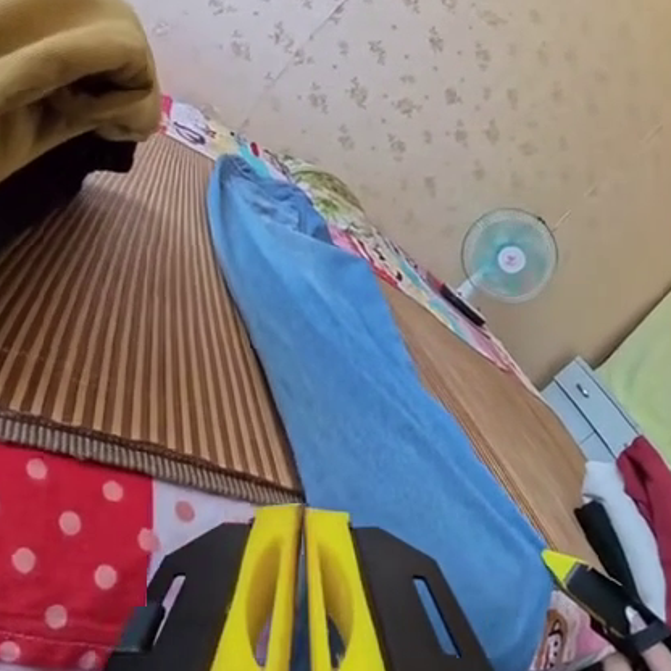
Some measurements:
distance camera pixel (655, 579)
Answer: approx. 63.4 cm
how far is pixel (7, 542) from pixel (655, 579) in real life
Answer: approx. 93.7 cm
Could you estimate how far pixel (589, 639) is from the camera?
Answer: approx. 39.7 cm
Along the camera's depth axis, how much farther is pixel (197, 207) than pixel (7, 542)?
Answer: approx. 49.9 cm
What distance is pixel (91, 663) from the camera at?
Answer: approx. 12.6 cm
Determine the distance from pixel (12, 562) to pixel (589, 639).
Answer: approx. 56.2 cm
